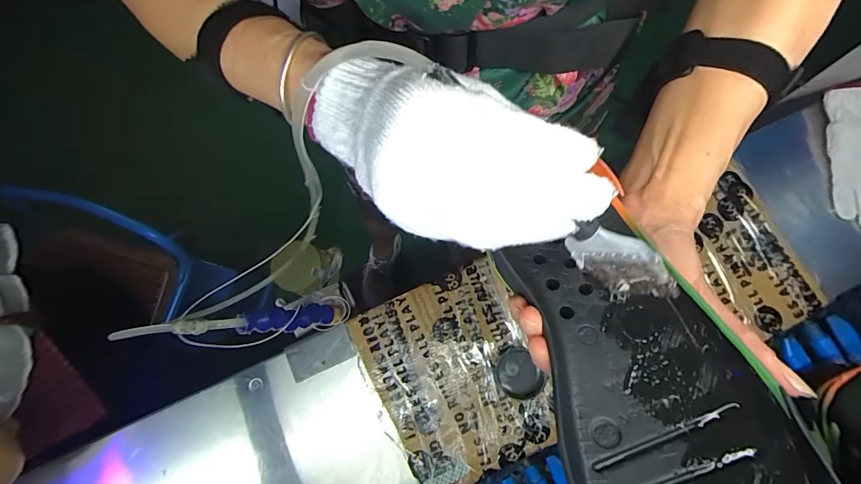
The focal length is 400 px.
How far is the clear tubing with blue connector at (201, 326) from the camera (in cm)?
43.0
